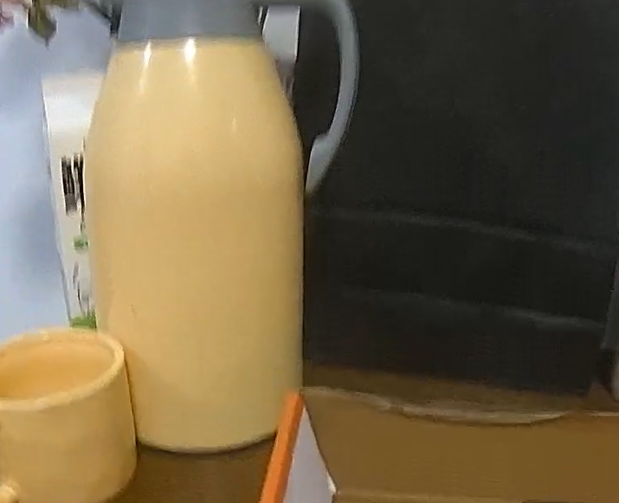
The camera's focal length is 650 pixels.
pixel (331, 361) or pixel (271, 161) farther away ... pixel (331, 361)
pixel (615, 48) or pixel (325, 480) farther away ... pixel (615, 48)
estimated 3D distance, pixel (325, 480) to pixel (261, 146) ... 7.5 inches
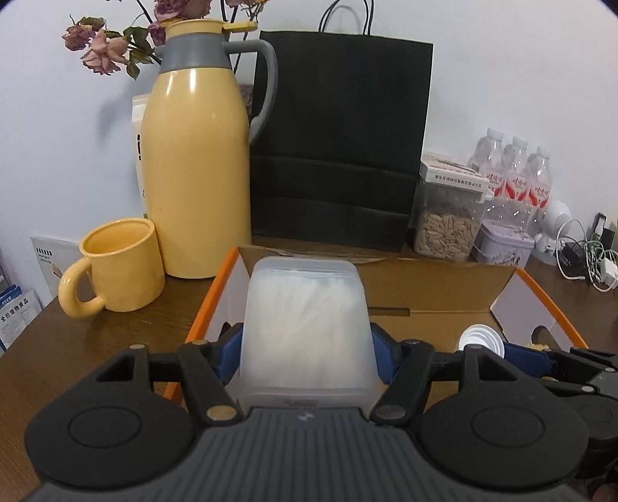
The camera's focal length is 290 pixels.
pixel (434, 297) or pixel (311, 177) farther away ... pixel (311, 177)
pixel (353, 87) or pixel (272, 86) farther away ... pixel (353, 87)
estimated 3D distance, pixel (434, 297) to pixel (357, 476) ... 11.6 inches
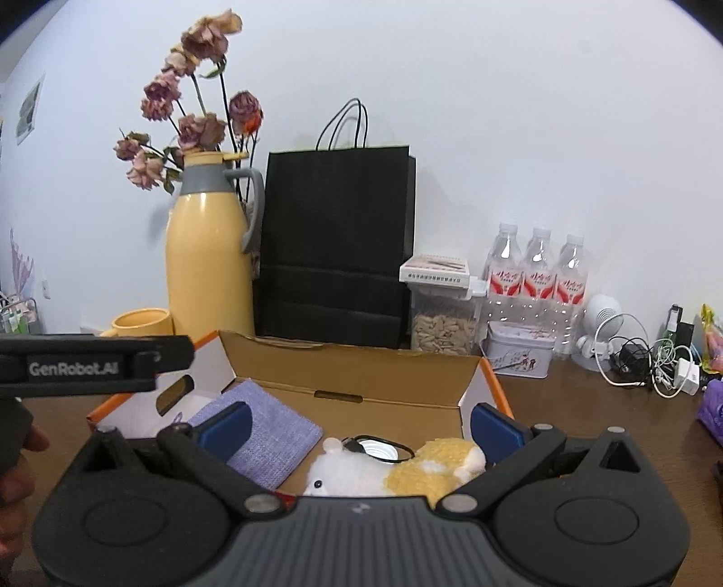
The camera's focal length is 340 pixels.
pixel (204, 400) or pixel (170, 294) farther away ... pixel (170, 294)
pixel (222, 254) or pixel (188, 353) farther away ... pixel (222, 254)
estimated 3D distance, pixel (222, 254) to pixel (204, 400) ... 9.0 inches
